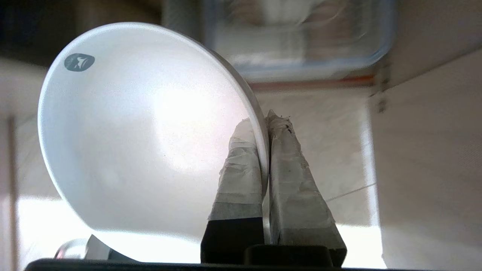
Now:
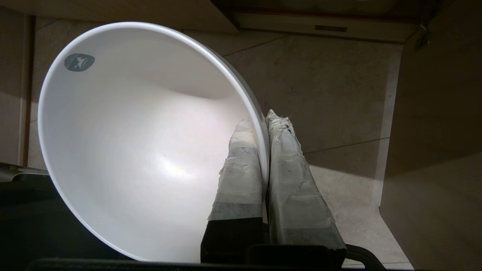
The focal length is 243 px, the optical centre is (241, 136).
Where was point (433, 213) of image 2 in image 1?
out of view
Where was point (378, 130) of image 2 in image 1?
[363, 178]
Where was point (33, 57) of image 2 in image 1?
[14, 153]
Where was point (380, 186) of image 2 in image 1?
[378, 233]
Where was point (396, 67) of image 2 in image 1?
[366, 118]
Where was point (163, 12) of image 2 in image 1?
hidden
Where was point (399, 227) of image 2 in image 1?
out of view
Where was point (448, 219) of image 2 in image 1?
out of view
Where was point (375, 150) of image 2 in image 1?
[364, 198]
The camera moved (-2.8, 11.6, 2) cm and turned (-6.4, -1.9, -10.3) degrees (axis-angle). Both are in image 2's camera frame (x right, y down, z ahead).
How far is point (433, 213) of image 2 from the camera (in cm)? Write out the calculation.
Same point in image 1: out of view, so can't triangulate
Depth ≈ 34.7 cm
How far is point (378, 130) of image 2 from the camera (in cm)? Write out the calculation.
Same point in image 1: (363, 178)
Lens distortion: small
Without the rotation = (363, 178) rotated by (6.4, 1.9, 10.3) degrees = (364, 173)
Shift in y = 173 - 130 = 43 px
Pixels from centre = 173 - 136 = 37 px
Depth = (focal length * move down - pixels from centre * move ahead) / shift = (243 * 11.6 - 37 * 2) / 43 = (2818.8 - 74) / 43 = 2744.8 / 43 = 63.8 cm
